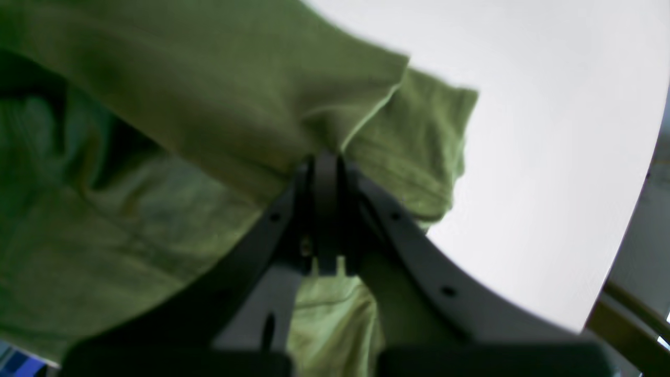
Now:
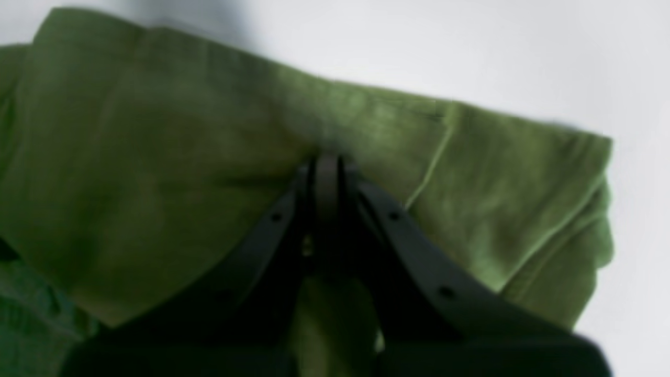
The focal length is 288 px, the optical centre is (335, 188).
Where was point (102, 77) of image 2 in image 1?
out of view
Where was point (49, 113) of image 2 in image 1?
out of view
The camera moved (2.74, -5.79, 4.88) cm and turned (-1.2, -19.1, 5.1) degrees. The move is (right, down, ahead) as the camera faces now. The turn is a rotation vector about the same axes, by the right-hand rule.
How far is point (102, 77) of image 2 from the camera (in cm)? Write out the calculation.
In image 1: out of view, so can't triangulate
Depth ~ 11.7 cm
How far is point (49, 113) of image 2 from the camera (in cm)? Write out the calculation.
In image 1: out of view, so can't triangulate
Depth ~ 11.4 cm
